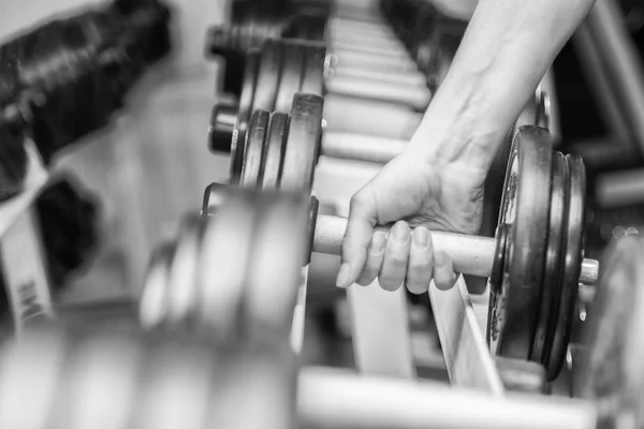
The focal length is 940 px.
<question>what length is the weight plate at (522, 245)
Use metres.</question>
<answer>0.159 metres</answer>
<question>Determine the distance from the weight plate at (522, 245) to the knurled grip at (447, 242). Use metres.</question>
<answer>0.067 metres</answer>
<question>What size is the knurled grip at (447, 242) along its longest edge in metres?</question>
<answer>0.129 metres</answer>
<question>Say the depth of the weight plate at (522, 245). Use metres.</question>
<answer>0.635 metres</answer>
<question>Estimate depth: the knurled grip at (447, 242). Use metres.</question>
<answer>0.685 metres</answer>
